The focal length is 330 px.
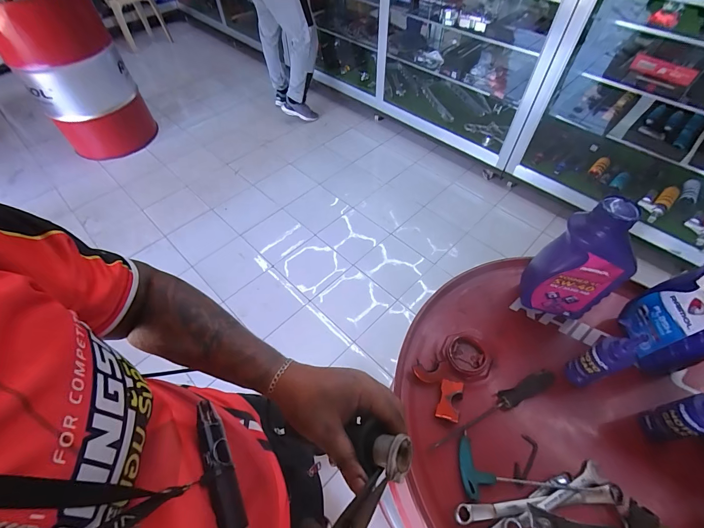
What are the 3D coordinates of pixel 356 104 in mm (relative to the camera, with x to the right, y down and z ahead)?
(31, -1144, 2368)

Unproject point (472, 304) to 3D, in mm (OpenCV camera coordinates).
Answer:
(218, 73, 598)

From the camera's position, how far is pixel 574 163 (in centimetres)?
176.0

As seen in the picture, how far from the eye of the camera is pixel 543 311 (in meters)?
0.590

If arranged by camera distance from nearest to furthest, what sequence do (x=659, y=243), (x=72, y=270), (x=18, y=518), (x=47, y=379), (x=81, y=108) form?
(x=18, y=518)
(x=47, y=379)
(x=72, y=270)
(x=659, y=243)
(x=81, y=108)

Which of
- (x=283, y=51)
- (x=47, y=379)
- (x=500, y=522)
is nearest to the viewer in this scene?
(x=47, y=379)

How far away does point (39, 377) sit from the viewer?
0.190 m

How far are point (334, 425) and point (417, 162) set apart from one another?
7.049 feet

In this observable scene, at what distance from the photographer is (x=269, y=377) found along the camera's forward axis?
32.6 cm

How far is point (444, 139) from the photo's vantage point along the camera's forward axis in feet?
7.022

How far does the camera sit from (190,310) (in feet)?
1.213

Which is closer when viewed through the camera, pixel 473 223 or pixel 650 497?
pixel 650 497

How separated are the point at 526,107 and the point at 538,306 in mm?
1459

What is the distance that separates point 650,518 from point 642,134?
5.602 ft

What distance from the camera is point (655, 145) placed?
1.512 meters

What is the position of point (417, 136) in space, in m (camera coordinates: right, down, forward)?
(0.440, -0.854, 2.211)

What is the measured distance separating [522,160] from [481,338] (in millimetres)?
1642

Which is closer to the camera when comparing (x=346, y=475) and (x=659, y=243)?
(x=346, y=475)

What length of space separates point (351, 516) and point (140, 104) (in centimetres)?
274.8

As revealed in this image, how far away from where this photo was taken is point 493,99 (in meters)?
2.012

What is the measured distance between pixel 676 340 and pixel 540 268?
195 millimetres

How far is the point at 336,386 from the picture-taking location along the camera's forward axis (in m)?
0.308

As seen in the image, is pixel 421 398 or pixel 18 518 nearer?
pixel 18 518
